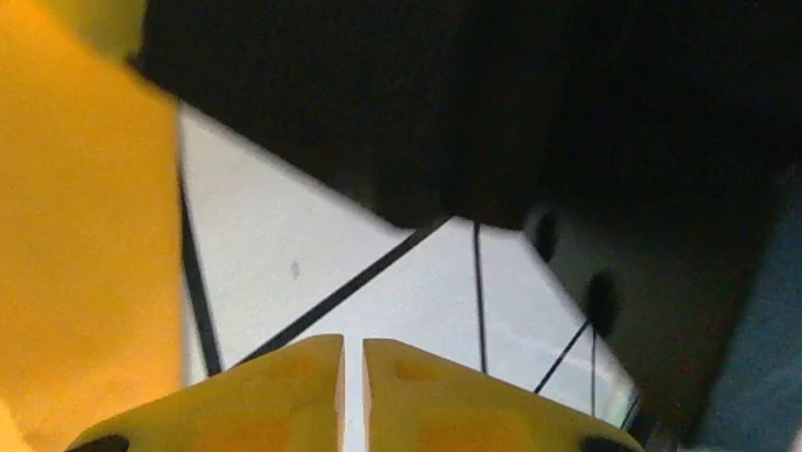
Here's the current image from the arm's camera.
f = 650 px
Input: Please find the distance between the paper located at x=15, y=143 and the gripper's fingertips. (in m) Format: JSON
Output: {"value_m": 0.058}
